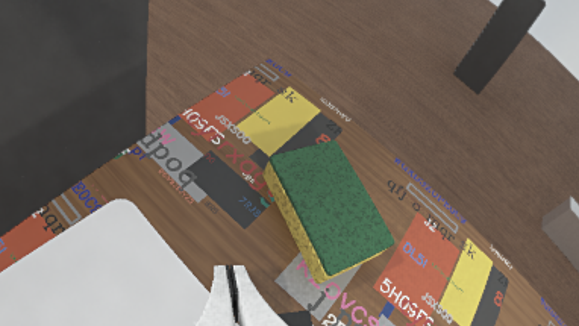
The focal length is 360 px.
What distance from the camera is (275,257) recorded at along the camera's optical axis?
0.296 meters

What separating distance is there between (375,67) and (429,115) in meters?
0.371

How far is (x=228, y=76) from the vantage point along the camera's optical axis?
1.440m

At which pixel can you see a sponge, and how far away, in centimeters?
(326, 210), 30.2 centimeters

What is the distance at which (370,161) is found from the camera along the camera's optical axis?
15.44 inches

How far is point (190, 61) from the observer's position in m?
1.427

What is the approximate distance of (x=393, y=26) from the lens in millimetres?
2168

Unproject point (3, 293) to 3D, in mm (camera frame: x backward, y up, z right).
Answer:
(-199, -102, -208)

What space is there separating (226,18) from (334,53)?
561mm

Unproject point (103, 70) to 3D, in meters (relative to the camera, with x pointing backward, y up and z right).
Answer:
(-0.542, 0.158, -0.309)

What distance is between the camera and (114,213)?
10.59 inches

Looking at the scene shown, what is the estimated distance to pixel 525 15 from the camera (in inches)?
62.99

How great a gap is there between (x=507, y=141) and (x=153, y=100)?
6.197ft

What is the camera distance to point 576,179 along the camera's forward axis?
2014 millimetres
